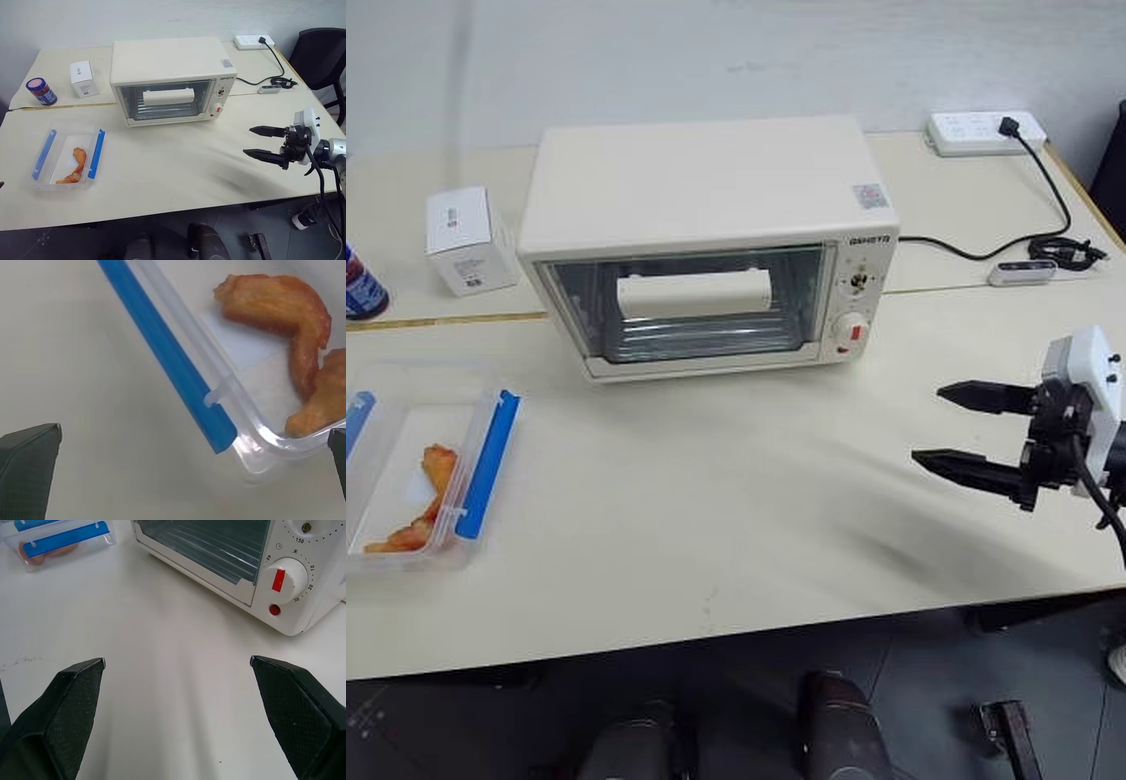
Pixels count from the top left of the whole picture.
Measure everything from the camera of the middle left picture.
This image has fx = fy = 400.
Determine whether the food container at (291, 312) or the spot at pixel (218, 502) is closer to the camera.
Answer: spot at pixel (218, 502)
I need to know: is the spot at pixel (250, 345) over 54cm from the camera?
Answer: no
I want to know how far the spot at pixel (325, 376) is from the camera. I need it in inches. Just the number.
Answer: 8.6
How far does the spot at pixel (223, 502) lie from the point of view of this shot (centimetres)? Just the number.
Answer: 18.2
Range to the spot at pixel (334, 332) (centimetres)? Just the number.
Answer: 24.3
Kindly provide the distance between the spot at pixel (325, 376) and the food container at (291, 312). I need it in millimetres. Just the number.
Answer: 44
